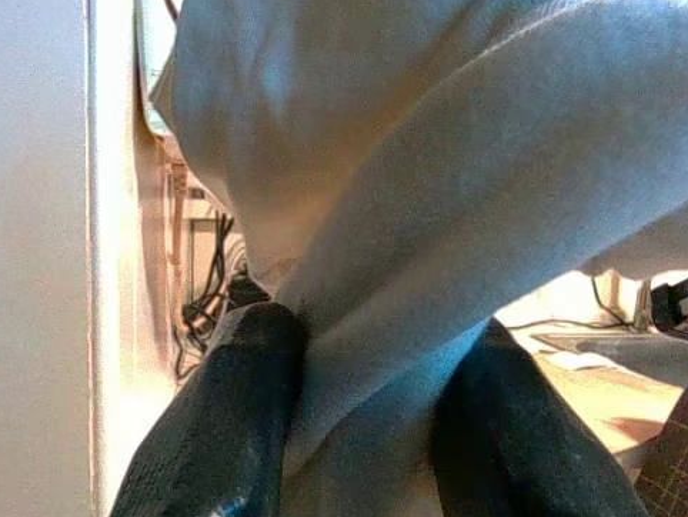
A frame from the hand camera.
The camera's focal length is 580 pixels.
What's the z-distance of the surface at 413,70 from the camera? (in cm) Answer: 8.9
What's the z-distance of the surface at 373,382 from the camera? (in cm) Answer: 7.4
What's the z-distance of the surface at 90,10 from the camera? (in cm) Answer: 26.5
What's the z-distance of the surface at 487,224 from the camera? (in cm) Answer: 6.5
What's the z-distance of the surface at 253,144 from the camera? (in cm) Answer: 12.2
What's the z-distance of the surface at 631,149 from the camera? (in cm) Answer: 6.0
